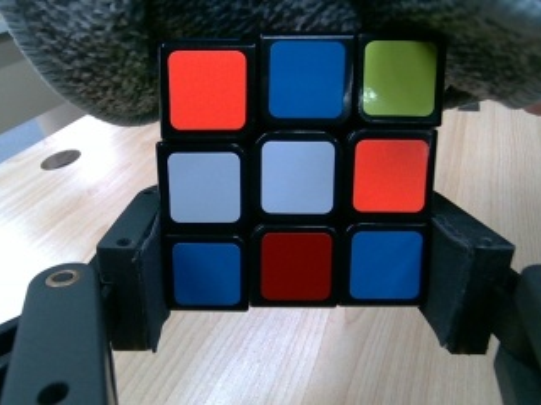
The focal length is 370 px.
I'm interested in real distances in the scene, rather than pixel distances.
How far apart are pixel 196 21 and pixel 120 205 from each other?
11.70 inches

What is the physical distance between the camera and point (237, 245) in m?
0.082

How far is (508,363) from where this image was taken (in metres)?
0.068

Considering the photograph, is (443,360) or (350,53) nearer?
(350,53)

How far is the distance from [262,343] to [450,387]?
9.8 cm

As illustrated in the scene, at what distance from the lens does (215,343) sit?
217mm

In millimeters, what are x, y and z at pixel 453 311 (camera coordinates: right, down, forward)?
(36, 22, 75)

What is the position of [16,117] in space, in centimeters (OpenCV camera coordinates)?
(-106.8, -35.9, 146.2)

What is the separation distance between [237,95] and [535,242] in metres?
0.264

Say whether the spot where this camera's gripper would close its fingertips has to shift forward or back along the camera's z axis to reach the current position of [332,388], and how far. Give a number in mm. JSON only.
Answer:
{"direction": "forward", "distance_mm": 77}

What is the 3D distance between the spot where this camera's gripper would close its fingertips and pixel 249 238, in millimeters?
31

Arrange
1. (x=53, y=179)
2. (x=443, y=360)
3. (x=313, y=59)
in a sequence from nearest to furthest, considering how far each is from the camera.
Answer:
(x=313, y=59)
(x=443, y=360)
(x=53, y=179)

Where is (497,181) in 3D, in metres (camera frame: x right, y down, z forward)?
(0.188, -0.018, 0.315)

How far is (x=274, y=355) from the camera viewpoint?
0.679 ft

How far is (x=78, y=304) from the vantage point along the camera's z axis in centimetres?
6.0

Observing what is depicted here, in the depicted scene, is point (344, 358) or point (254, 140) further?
point (344, 358)

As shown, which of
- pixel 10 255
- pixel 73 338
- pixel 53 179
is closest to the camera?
pixel 73 338

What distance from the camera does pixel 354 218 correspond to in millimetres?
83

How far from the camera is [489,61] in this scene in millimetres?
100

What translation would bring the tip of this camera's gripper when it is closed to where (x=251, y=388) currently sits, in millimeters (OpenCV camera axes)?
(-13, 97, 81)

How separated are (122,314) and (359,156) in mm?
59

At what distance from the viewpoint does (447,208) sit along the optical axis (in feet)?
0.297

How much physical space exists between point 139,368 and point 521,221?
0.909 ft

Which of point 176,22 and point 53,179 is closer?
point 176,22

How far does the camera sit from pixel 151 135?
1.520ft

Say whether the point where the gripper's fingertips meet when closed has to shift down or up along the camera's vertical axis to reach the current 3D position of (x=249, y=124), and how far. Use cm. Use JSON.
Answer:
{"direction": "up", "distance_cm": 1.8}
